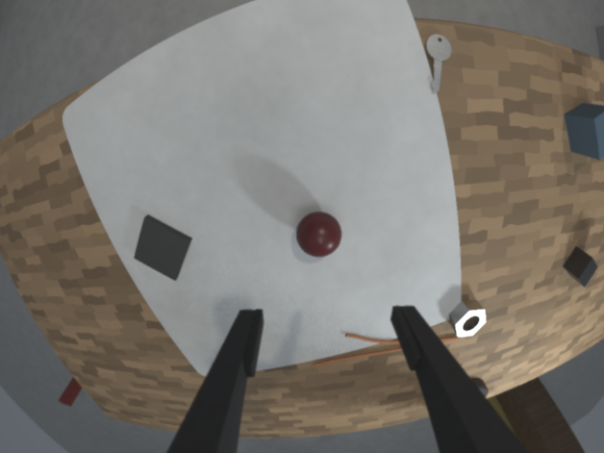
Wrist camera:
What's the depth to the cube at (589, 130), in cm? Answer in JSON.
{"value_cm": 17.1}
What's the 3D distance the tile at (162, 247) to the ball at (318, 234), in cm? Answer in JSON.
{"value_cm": 15.0}
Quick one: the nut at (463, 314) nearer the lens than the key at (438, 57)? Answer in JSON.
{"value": false}
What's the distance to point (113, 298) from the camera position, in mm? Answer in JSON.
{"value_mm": 282}
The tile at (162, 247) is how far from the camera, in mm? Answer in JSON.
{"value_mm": 245}
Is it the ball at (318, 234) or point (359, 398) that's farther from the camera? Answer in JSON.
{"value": "point (359, 398)"}
